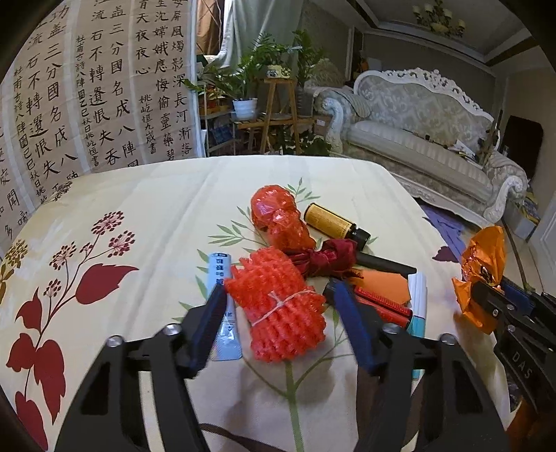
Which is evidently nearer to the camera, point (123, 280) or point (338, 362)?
point (338, 362)

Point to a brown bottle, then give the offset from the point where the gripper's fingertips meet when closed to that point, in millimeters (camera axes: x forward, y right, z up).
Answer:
(334, 224), offset (76, 53, 44)

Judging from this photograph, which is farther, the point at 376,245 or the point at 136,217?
the point at 136,217

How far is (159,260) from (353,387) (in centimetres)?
19.9

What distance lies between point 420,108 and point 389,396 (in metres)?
2.29

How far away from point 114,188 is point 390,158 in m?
1.63

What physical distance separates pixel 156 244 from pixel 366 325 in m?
0.21

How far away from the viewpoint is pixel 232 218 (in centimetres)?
23.8

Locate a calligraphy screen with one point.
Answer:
(70, 97)

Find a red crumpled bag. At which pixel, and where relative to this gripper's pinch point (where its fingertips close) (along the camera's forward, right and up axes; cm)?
(278,216), offset (5.0, -0.2, 5.0)

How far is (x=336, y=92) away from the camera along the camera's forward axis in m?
1.38

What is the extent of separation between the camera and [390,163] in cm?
141.5

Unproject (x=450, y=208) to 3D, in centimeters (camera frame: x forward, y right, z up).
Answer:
(125.1, 130.6, 19.1)

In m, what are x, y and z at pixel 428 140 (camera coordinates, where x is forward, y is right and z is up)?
(1.266, 1.166, 0.733)

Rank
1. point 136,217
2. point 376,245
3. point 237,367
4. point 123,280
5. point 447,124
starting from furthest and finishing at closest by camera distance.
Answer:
point 447,124, point 136,217, point 376,245, point 123,280, point 237,367

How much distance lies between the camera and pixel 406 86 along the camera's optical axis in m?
1.47

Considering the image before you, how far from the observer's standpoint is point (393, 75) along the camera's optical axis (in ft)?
5.06

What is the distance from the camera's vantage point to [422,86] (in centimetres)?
139.4

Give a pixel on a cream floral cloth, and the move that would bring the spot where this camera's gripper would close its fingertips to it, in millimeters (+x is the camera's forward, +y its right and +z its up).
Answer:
(104, 223), offset (91, -246, 50)

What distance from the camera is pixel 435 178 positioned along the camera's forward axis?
1241 mm

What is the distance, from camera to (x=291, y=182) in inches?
12.01
